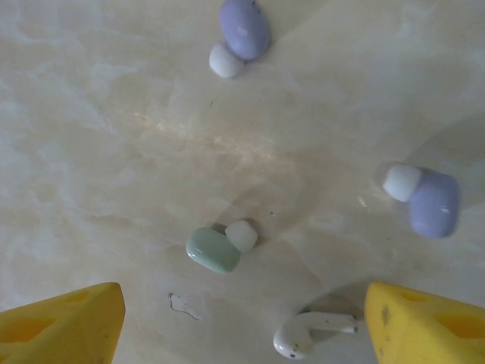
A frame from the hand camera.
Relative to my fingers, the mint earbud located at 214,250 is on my left.
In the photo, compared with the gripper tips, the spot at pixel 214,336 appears lower.
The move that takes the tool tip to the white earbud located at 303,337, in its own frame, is 2cm to the right, 3cm down and 1cm forward.
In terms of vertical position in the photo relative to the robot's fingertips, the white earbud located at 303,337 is further down.
